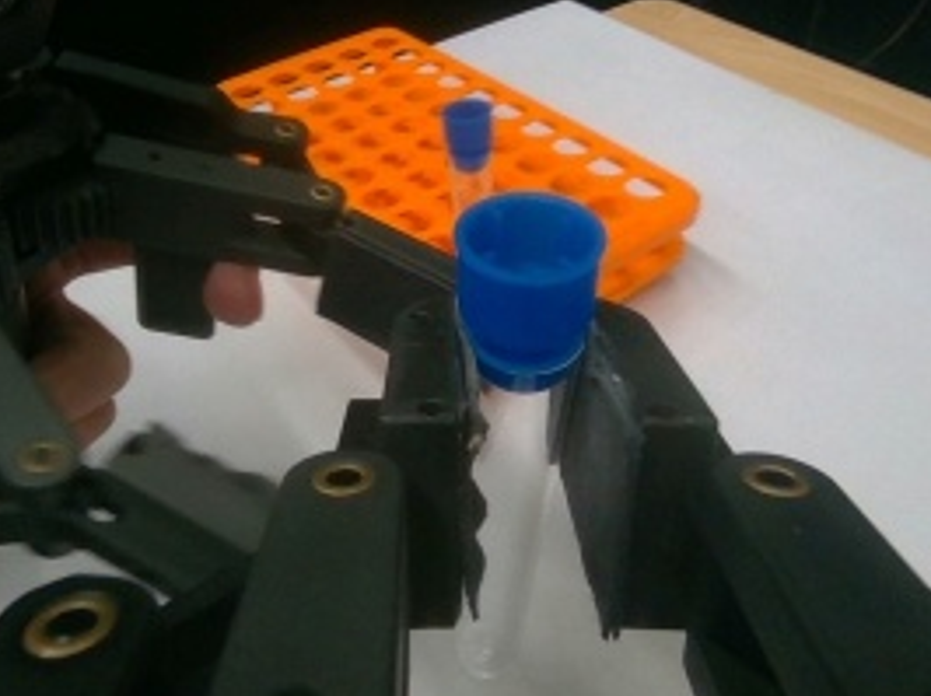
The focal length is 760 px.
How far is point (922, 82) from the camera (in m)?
1.404
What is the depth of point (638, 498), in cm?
7.3
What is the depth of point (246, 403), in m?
0.310
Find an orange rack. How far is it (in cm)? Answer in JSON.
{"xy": [372, 85], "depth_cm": 40.7}
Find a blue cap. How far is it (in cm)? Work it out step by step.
Location: (530, 236)
Opposite edges: (530, 194), (530, 389)
Size in pixels = 389 - 194 = 195 px
Physical size: about 2.0 cm
Distance from the camera = focal length * physical size / size in pixels = 760 * 2.0 / 195 = 7.8 cm
